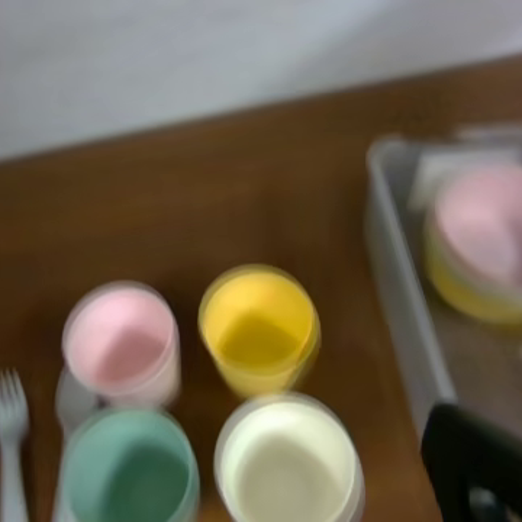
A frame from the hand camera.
If the camera image is displayed rotated a half-turn, which side, right or left, would the pink cup at pixel 121,345 be on relative to the yellow cup at pixel 258,319?
Answer: Right
When adding a border on one side to centre the pink cup at pixel 121,345, which side gets the border, right or left?
Answer: Left
For the pale green cup at pixel 131,476 to come late in a sideways sweep across the picture, which side should the sweep start on, right or left?
Answer: Right
